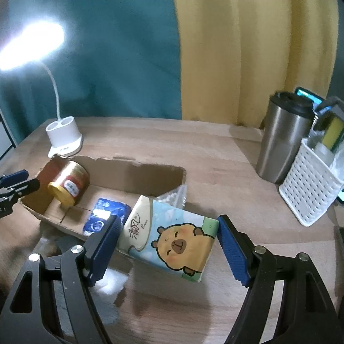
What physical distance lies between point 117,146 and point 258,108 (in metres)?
0.401

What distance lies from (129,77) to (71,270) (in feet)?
1.512

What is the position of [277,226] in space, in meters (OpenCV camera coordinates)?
(0.171, 0.087, 0.214)

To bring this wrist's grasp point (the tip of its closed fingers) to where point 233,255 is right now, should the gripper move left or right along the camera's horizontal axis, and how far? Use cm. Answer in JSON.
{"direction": "right", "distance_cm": 3.8}

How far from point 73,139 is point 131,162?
270 mm

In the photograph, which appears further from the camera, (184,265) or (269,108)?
(269,108)

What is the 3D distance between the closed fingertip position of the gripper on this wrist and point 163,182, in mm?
115

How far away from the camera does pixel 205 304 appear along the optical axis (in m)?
0.148

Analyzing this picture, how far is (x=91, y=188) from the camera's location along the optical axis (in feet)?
0.917

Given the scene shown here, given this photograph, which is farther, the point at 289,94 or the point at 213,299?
the point at 289,94

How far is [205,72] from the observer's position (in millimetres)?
339

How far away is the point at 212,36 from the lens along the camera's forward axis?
0.260 metres

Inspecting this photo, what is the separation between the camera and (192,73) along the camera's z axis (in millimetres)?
350

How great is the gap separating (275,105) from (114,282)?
1.065ft

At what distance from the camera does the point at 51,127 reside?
0.350m

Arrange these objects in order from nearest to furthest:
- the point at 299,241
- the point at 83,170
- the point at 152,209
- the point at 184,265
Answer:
the point at 184,265 < the point at 152,209 < the point at 299,241 < the point at 83,170

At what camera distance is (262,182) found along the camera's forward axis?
28.4 centimetres

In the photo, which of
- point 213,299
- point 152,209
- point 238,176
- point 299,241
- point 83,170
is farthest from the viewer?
point 238,176

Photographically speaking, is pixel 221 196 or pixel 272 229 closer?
pixel 272 229

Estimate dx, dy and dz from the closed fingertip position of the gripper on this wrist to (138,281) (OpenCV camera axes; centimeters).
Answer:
(-4.0, 10.3, 4.3)

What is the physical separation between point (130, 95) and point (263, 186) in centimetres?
42.2

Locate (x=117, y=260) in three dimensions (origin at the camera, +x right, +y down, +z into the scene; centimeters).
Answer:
(-7.4, 12.2, 19.2)

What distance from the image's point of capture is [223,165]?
321 millimetres

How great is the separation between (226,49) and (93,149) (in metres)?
0.404

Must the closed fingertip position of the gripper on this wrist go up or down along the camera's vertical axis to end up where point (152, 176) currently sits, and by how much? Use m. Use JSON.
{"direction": "up", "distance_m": 0.031}

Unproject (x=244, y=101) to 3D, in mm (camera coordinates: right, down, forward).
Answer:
(196, -189, 378)

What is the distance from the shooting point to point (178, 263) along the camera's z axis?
9.3 centimetres
